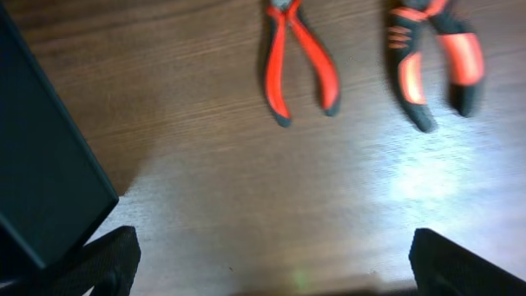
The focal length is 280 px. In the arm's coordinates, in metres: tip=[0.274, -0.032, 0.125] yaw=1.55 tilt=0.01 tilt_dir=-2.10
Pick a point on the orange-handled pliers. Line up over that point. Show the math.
Orange-handled pliers: at (283, 10)
Where the gripper would land: (276, 118)
Offset right in the image ≈ 0.004 m
Offset up in the image ≈ 0.072 m
Image right, in the arm's axes = (cos(yaw), sin(yaw)) = (cos(1.55), sin(1.55)) = (0.021, 1.000)
Image up, in the arm's axes = (-sin(yaw), cos(yaw)) = (-1.000, 0.021)
Move = offset right · image right + offset up · image up = 0.004 · (0.021, 1.000) + 0.072 · (-1.000, 0.021) = (-0.072, 0.006) m
Goal = tip + move = (0.274, -0.032) + (-0.072, 0.006) = (0.202, -0.026) m
Distance to move = √((-0.072)² + 0.006²) = 0.072 m
Already lined up (within 0.02 m)? 0.072 ≥ 0.02, so no
